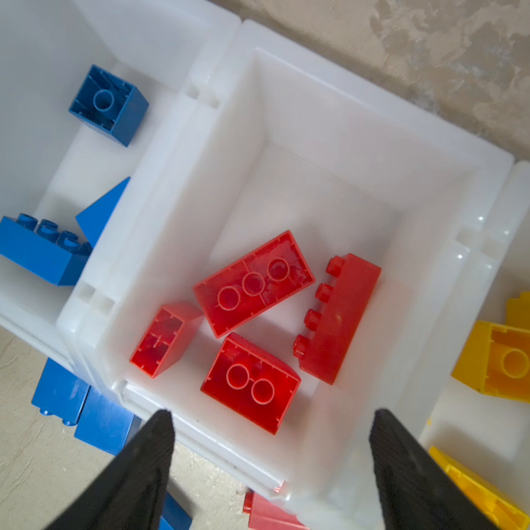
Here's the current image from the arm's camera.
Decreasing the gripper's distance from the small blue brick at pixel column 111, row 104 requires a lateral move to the left.
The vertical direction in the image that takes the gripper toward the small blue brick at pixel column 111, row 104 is up.
